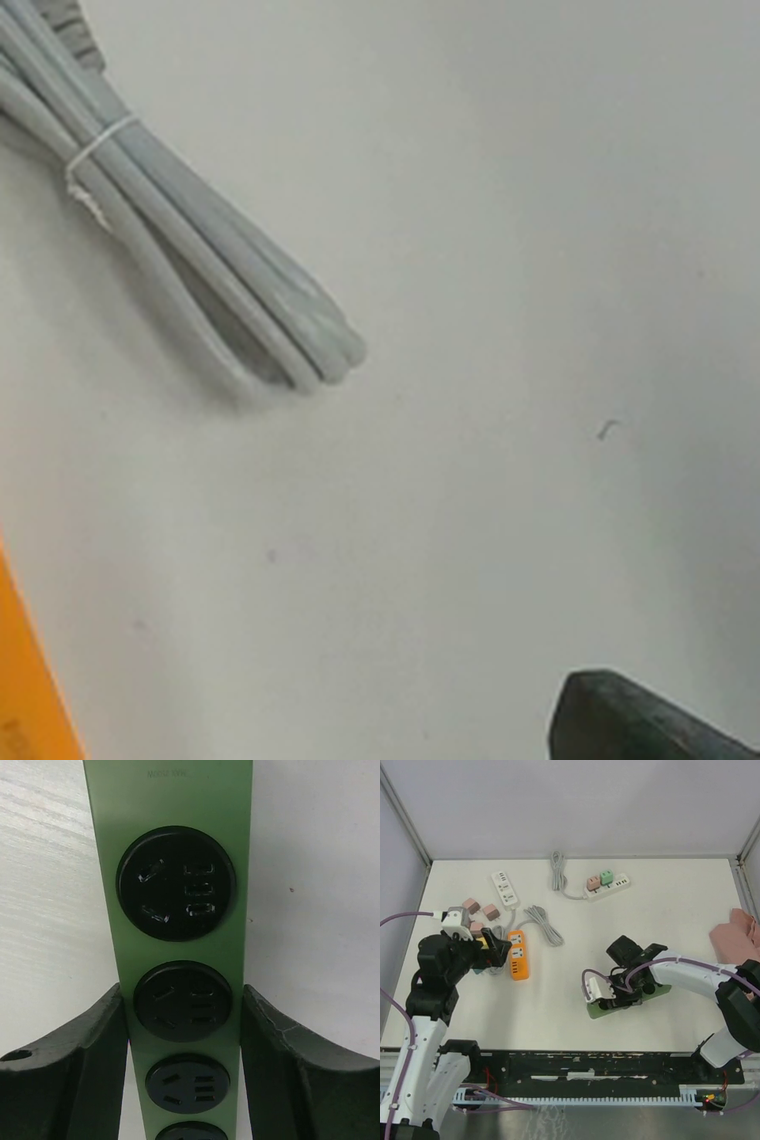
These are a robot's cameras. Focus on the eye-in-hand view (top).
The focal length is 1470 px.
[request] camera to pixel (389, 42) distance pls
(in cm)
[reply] ~48.1 cm
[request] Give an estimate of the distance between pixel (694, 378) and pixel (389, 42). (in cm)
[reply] ~14.3 cm
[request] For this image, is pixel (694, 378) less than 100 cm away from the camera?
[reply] yep
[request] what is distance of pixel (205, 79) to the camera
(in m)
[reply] ~0.440 m
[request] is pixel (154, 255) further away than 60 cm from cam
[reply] nope
